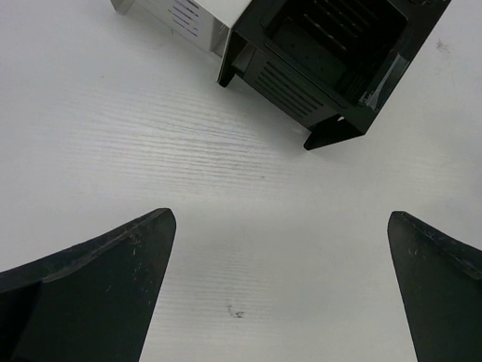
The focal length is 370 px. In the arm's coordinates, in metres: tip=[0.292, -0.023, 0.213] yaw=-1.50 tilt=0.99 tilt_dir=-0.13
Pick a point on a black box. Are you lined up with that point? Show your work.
Black box: pixel (345, 30)
Spot straight below the gripper: (229, 208)
Offset right in the picture ≈ 0.085 m
Offset up in the picture ≈ 0.148 m
Picture right, in the arm's axes = (cos(yaw), sin(yaw)) = (cos(-1.50), sin(-1.50)) = (0.071, -0.997)
Picture up, in the arm's axes = (-sin(yaw), cos(yaw)) = (0.997, 0.071)
Move = offset right × picture right + offset up × picture up = 0.085 × (0.071, -0.997) + 0.148 × (0.997, 0.071) = (0.154, -0.074) m
Goal = tip + move = (0.292, -0.023) + (0.154, -0.074) = (0.446, -0.097) m
Distance to move = √(0.154² + (-0.074)²) = 0.171 m
Lined up (within 0.02 m)? 0.171 ≥ 0.02, so no
